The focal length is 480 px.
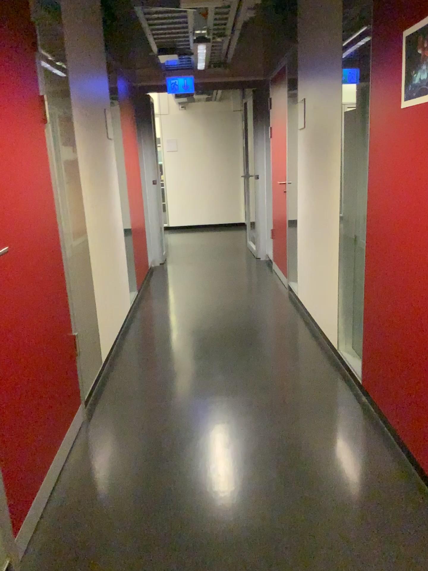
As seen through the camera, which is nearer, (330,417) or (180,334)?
(330,417)

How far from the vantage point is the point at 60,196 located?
2.36 m

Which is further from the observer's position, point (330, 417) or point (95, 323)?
point (95, 323)

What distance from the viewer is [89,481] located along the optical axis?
6.61 feet

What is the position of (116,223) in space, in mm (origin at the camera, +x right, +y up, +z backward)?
(-782, 452, -3824)

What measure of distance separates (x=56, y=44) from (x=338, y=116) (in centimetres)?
161

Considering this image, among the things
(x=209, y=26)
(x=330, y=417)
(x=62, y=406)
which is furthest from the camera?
(x=209, y=26)

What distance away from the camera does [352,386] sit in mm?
2699

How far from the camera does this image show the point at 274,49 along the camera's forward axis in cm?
431

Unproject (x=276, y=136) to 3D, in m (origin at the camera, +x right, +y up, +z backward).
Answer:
(0.65, 1.47, -4.87)

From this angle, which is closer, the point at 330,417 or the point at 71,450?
the point at 71,450

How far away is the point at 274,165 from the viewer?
4980 mm

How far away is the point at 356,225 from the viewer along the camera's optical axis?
8.89 feet

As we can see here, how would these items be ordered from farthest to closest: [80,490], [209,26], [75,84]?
[209,26] > [75,84] > [80,490]

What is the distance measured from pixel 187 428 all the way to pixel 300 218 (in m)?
1.84

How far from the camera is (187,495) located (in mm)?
1903

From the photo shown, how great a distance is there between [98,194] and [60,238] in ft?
3.18

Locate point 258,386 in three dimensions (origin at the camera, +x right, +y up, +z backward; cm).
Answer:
(27, -63, -279)

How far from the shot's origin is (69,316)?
2.42 metres

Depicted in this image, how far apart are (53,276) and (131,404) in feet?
2.95

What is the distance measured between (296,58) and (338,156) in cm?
127

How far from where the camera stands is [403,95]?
6.03 feet

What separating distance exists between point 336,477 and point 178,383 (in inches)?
45.9
